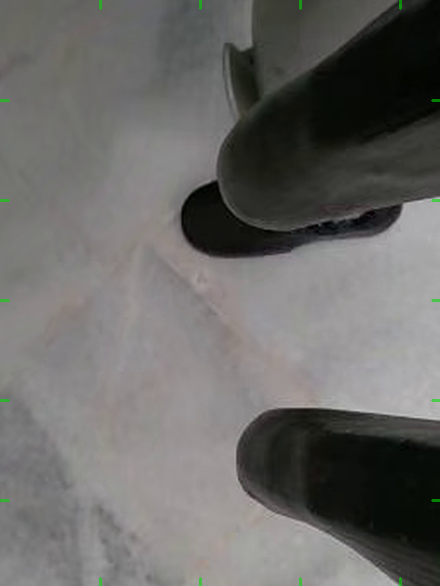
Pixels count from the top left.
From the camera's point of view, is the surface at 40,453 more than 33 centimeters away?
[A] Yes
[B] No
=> A
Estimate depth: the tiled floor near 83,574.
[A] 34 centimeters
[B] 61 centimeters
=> B
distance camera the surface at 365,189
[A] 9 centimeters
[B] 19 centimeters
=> A
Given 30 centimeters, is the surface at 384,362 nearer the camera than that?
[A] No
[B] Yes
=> A
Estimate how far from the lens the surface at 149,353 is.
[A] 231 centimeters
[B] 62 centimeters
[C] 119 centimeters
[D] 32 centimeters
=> B
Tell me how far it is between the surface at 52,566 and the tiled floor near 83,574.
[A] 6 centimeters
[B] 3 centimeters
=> B
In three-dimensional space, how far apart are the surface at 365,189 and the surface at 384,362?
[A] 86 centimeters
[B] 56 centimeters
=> B
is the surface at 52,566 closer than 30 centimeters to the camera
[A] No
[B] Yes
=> A
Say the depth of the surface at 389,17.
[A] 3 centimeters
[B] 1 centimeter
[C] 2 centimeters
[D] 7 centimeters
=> D
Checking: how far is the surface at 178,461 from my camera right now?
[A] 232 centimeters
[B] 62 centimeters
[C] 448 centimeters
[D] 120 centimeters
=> B
